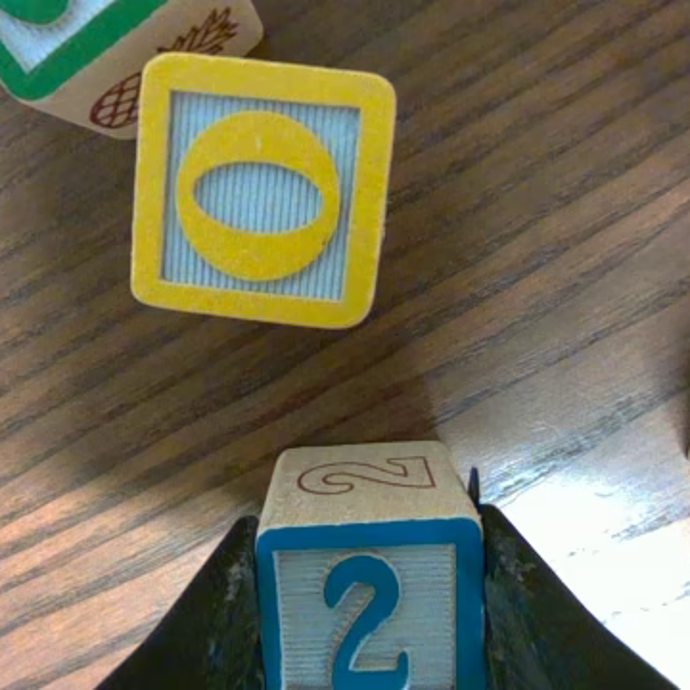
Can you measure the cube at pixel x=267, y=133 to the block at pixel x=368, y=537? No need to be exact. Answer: ~51 mm
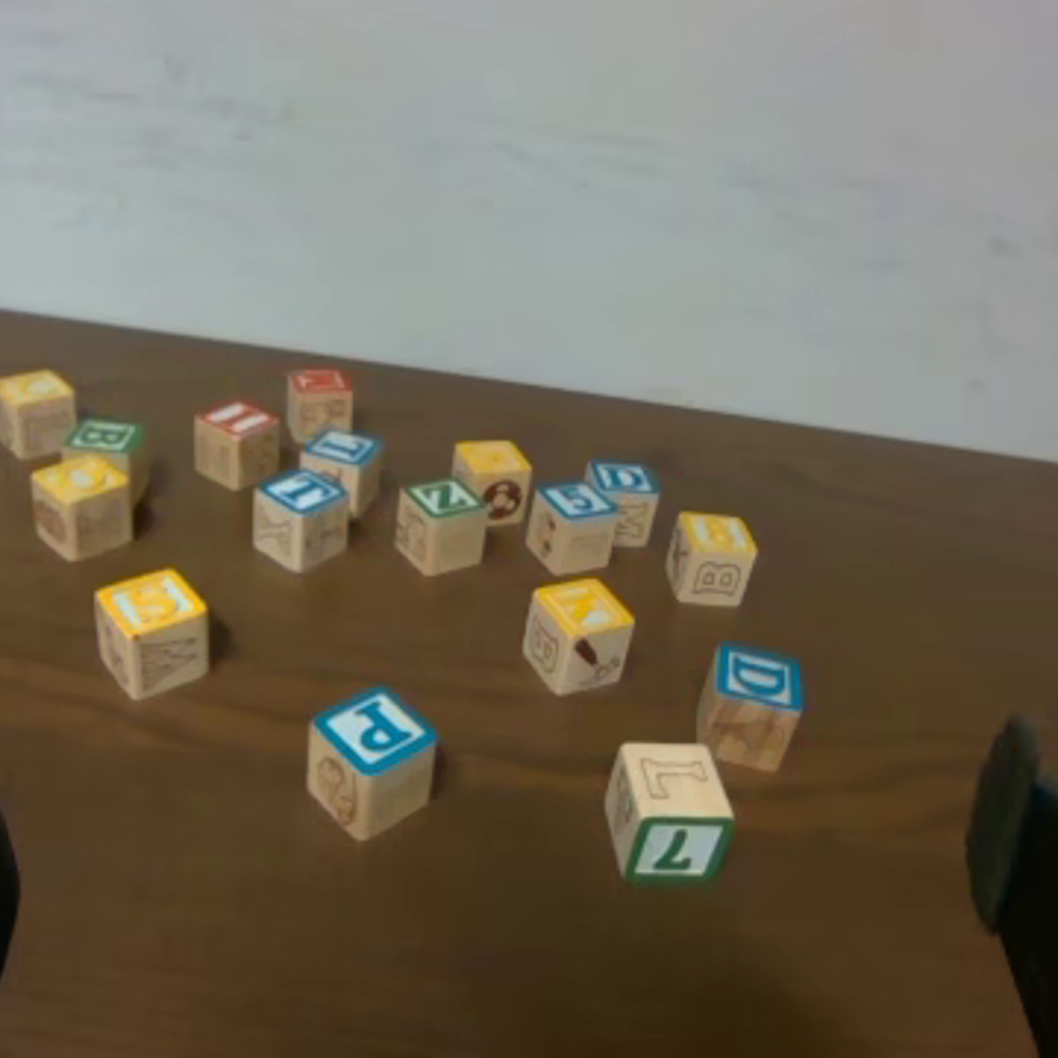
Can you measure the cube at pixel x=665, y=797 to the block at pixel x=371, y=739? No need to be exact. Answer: ~92 mm
